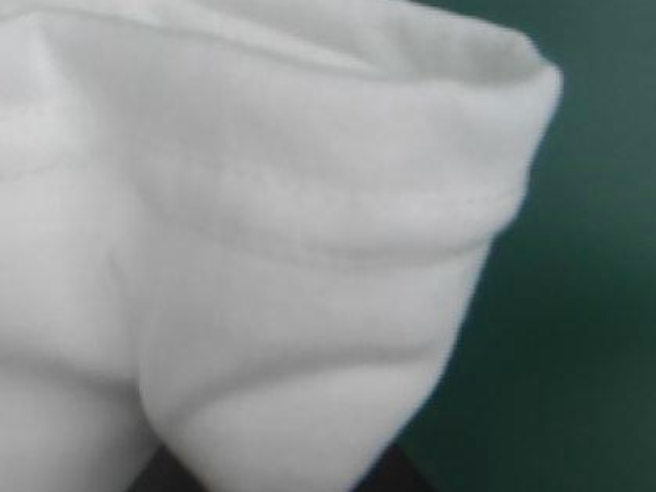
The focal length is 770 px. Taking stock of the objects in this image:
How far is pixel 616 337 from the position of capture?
0.411ft

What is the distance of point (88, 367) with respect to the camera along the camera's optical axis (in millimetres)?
104

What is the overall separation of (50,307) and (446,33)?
0.07 metres

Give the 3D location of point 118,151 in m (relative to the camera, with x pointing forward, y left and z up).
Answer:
(0.103, 0.029, 0.013)

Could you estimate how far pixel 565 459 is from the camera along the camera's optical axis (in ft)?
0.43

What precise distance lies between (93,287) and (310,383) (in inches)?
1.36

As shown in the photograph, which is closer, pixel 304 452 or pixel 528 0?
pixel 304 452

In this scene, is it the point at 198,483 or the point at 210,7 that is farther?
the point at 210,7

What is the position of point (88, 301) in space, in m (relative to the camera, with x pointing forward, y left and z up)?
(0.105, 0.033, -0.008)

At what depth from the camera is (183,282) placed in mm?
98

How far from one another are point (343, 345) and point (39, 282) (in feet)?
0.14

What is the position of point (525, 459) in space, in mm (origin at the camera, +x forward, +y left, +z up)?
(133, -32, -35)

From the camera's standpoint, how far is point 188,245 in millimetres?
98

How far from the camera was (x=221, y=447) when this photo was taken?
3.74 inches

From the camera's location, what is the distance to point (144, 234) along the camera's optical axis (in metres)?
0.10

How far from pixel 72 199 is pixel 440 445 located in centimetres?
7.3

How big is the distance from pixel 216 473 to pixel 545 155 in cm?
6.7

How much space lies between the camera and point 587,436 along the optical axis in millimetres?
130

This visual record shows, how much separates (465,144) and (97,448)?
64 mm

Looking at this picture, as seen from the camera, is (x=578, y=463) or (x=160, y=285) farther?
(x=578, y=463)

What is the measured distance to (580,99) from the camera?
4.57 inches
